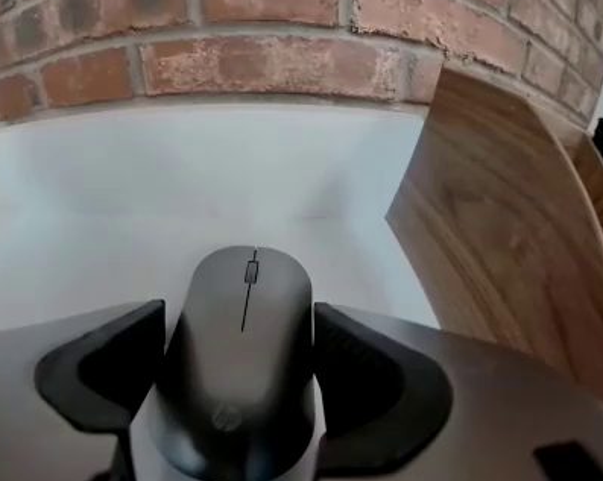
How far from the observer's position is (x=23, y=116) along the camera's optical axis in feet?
0.34

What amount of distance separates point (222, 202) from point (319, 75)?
137mm

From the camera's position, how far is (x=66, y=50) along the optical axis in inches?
3.31

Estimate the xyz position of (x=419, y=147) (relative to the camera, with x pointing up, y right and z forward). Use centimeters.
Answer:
(5.6, 8.0, 14.1)

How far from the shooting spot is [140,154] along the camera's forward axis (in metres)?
0.11

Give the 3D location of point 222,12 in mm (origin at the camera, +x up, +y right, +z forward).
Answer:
(169, -48, 112)

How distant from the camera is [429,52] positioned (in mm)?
167

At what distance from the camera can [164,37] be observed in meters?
0.11

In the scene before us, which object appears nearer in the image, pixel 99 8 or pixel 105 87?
pixel 99 8

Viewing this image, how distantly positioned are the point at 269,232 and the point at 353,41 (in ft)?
0.56

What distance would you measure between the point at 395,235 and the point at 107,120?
0.703 feet

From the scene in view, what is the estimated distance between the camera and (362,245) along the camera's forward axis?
17.1cm

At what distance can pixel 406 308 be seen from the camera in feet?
0.47

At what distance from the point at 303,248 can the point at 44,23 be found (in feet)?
0.99

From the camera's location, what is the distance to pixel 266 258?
4.65 inches

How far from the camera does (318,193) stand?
16.0 centimetres

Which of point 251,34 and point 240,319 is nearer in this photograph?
point 240,319

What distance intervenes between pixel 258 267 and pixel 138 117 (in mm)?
110

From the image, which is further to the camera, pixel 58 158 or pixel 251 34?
pixel 251 34

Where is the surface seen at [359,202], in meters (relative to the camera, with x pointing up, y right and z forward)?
(0.027, 0.043, 0.173)

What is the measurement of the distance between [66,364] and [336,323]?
0.273 ft
